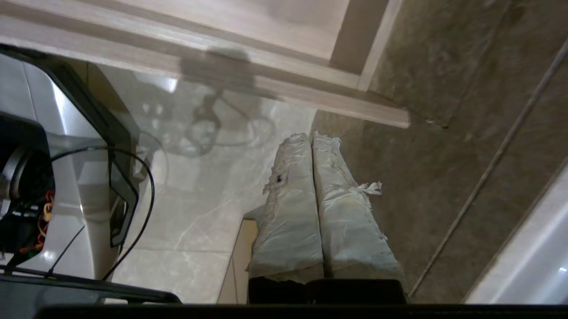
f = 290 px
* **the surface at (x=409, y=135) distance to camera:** 46.4 cm.
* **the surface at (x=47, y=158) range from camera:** 47.5 cm.
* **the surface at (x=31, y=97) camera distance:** 43.0 cm.
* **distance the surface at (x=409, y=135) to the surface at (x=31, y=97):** 59.2 cm.
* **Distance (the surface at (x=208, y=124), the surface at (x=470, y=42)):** 59.7 cm.
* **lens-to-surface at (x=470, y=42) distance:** 37.7 cm.
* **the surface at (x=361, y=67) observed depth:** 40.1 cm.
